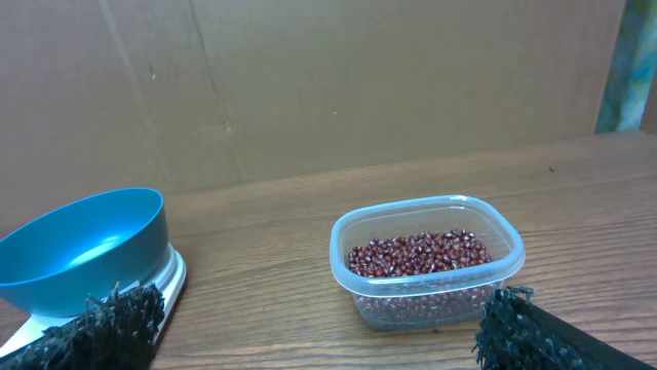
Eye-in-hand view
is the blue bowl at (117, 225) on the gripper's right side
=> No
Given the gripper's current pointing direction, how far ahead of the fingertips is the white scale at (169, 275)? Answer in a sentence.
=> To be level with the white scale, the gripper must still advance 22.1 centimeters.
how far forward along the gripper's pointing direction is the blue bowl relative to the finger tips
Answer in a sentence.
=> The along-axis distance from the fingertips to the blue bowl works out to 28.8 centimeters.
Do I correct left or right to get aligned with the white scale? Answer in a sentence.
=> To grasp the white scale, the jaws have to slide left.
